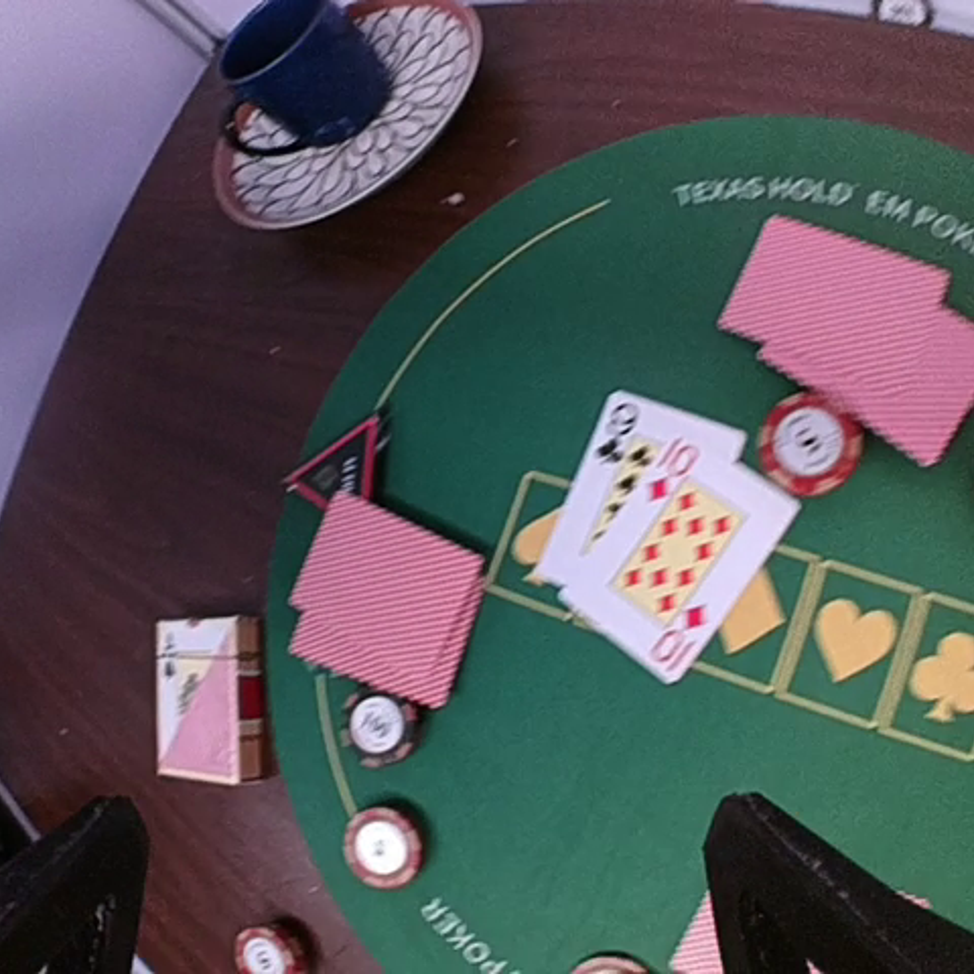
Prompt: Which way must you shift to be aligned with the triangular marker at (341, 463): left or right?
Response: The answer is left.

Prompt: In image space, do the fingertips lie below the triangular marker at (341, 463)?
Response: Yes.

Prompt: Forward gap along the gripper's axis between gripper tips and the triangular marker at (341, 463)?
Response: Something like 26.2 cm.

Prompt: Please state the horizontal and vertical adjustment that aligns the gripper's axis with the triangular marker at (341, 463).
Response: Go 4.0 cm left and 4.5 cm down.

